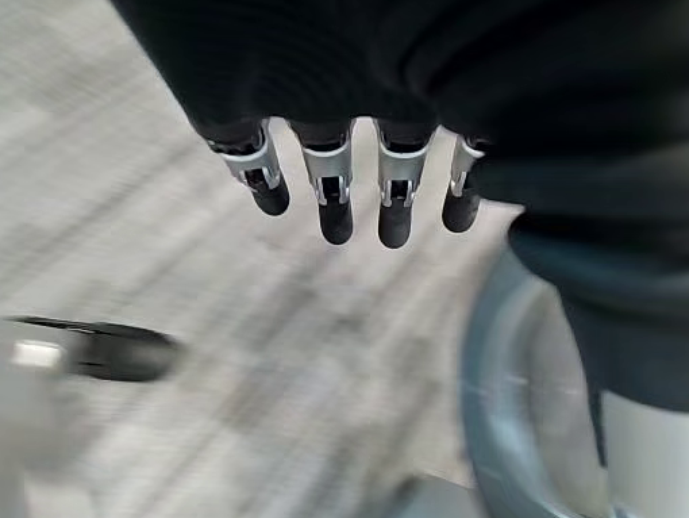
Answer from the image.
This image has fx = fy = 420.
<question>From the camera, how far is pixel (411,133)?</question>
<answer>0.117 m or so.</answer>
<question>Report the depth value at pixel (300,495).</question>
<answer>It's roughly 0.577 m from the lens.</answer>
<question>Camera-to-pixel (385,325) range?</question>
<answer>0.699 m from the camera.</answer>
